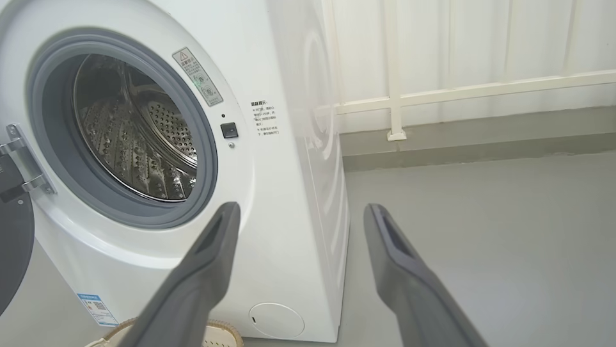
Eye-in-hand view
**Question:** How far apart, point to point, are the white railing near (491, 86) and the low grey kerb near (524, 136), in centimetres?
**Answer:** 21.1 centimetres.

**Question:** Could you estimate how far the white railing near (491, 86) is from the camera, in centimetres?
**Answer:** 119.3 centimetres.

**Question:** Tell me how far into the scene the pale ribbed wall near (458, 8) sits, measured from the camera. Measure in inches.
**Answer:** 44.5 inches.

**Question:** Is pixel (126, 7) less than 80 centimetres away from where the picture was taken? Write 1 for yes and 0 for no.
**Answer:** 1

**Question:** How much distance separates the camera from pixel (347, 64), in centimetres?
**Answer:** 127.0 centimetres.

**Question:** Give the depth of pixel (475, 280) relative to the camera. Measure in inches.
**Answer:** 28.2 inches.

